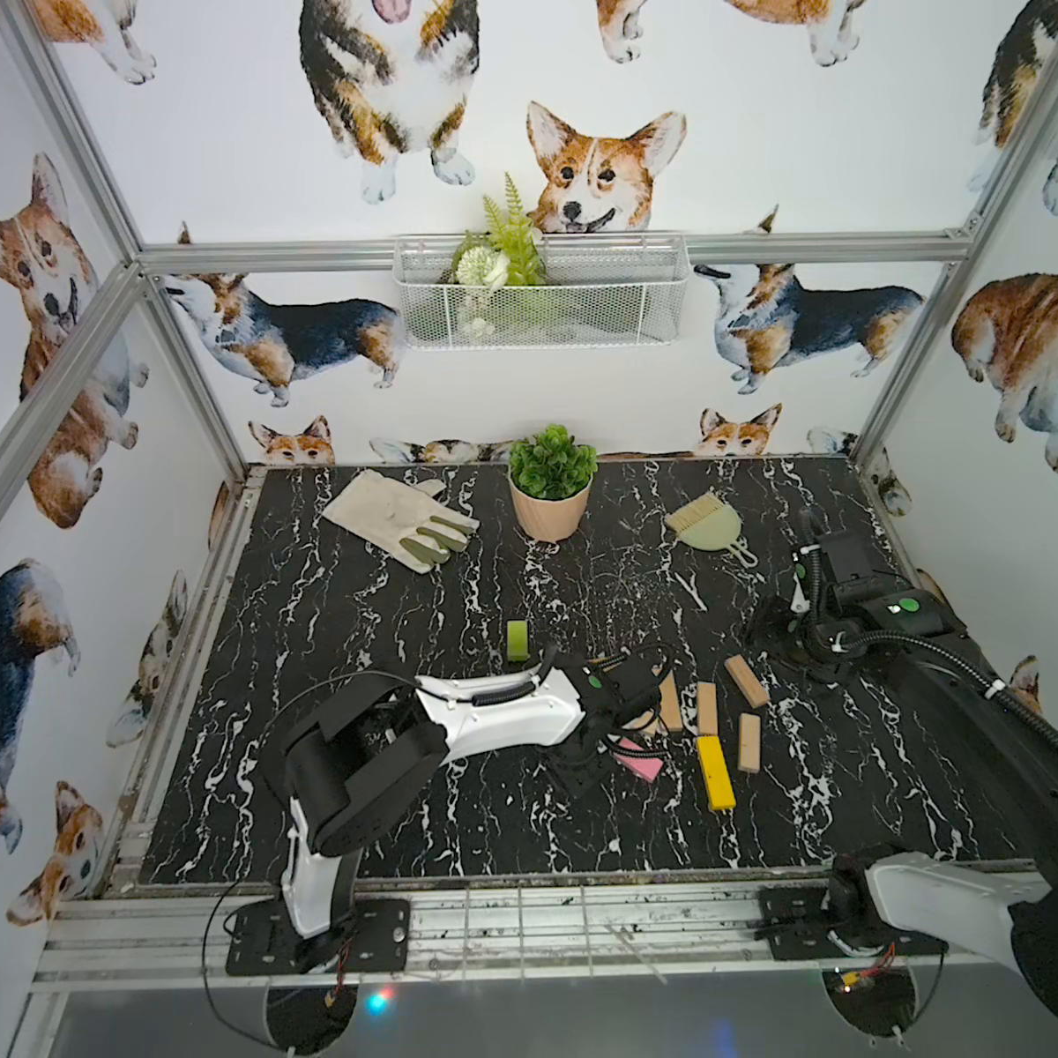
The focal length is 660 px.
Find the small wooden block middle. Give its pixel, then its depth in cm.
(706, 694), 93.5 cm
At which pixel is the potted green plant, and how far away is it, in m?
(550, 475), 1.036 m
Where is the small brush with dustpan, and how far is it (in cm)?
(708, 523), 114.2 cm
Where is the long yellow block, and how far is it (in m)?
(718, 789), 0.852 m
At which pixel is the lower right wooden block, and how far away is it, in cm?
(751, 725), 90.8 cm
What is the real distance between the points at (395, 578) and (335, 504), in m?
0.192
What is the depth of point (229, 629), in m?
1.022
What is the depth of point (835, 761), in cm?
88.2
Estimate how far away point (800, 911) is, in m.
0.762
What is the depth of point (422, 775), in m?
0.475
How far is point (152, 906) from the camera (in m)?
0.794
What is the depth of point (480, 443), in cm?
125.5
